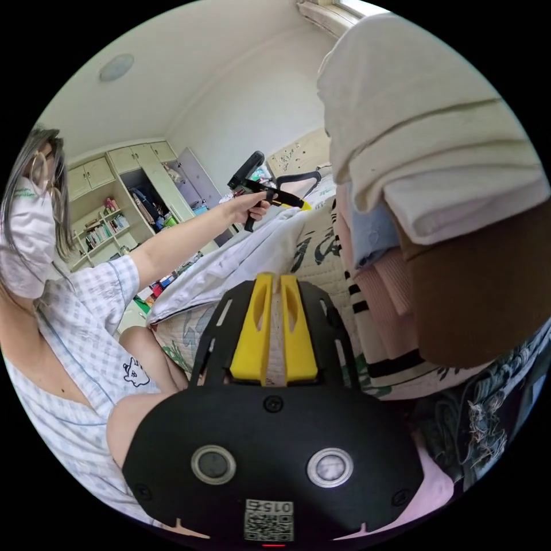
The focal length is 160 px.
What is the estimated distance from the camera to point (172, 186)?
244.0cm

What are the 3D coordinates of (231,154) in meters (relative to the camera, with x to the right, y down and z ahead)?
(-0.781, -2.238, 2.340)

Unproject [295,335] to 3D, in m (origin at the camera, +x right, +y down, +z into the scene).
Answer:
(0.010, 0.027, 0.074)

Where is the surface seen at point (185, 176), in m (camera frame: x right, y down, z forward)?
(-1.925, -2.214, 2.757)

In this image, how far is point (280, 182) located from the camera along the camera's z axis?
181.8cm

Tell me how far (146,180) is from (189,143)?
114.1cm

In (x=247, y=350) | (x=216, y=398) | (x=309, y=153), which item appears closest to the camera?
(x=216, y=398)

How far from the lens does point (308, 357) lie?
0.064 m

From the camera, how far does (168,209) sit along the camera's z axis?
7.815 feet

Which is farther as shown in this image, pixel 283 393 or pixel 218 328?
pixel 218 328

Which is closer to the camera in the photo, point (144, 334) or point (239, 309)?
point (239, 309)

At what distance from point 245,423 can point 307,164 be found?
2799mm

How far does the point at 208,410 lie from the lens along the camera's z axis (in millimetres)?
40

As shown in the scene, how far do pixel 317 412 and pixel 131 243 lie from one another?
11.392ft

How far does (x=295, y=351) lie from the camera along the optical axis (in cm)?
6.7

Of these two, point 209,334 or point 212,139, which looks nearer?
point 209,334

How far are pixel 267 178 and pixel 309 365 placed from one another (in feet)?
9.269

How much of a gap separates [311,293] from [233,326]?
2.04 inches

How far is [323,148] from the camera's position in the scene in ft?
6.191

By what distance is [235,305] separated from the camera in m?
0.091

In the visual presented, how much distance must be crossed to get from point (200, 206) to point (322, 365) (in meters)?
3.732

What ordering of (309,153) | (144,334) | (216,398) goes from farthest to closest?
1. (309,153)
2. (144,334)
3. (216,398)

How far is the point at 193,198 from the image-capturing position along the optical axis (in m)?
2.972
